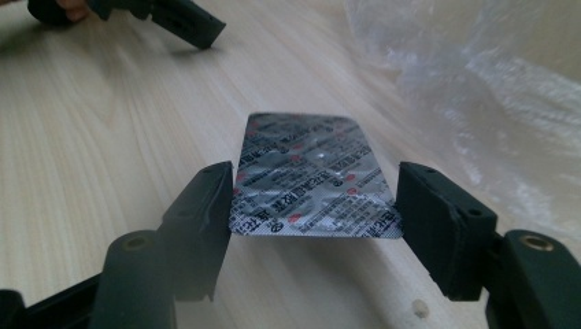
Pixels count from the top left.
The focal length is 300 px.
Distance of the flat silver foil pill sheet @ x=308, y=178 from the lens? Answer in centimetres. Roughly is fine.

Somewhere near 10 centimetres.

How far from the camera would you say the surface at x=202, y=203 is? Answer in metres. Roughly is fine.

The surface at x=202, y=203 sits about 0.07 metres away.

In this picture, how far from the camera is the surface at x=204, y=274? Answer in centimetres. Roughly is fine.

7 centimetres or so.

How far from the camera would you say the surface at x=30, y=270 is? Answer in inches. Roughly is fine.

5 inches, roughly.

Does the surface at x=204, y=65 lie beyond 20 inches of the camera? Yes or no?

no

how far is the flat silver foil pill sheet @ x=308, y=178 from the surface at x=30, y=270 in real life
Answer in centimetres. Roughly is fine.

Close to 13 centimetres.

